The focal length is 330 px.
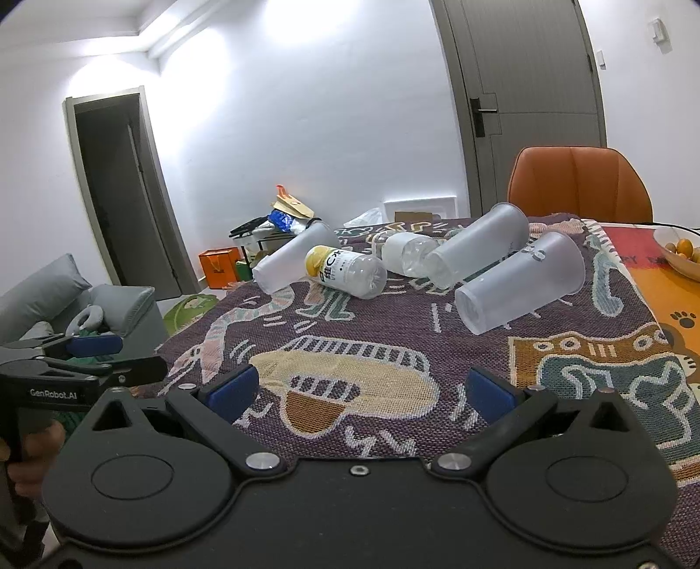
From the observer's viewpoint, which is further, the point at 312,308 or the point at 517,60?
the point at 517,60

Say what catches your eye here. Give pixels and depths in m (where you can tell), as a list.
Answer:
- orange chair (579, 184): 0.762 m
- yellow-capped bottle (345, 272): 0.441 m
- patterned tablecloth (350, 376): 0.317 m
- clear bottle (404, 254)

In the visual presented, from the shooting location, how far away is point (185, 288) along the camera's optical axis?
9.199 feet

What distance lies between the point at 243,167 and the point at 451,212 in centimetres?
152.9

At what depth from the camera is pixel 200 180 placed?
2.416m

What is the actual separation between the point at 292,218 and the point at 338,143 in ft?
1.891

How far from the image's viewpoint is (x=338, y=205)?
210.0 centimetres

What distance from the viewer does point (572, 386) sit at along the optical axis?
22.5 centimetres

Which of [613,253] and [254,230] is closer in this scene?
[613,253]

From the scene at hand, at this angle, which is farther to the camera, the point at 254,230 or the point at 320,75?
the point at 254,230

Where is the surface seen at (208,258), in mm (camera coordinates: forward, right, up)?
(2596, -1302, 273)

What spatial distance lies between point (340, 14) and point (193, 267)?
242.8 cm

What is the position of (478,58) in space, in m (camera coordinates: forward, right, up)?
(1.361, 0.649, 1.258)

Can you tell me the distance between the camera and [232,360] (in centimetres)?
37.5

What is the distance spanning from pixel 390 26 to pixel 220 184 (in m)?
1.732

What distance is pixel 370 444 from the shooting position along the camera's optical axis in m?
0.236

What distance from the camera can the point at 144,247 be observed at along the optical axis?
260.2 cm

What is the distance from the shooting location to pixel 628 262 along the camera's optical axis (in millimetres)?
401
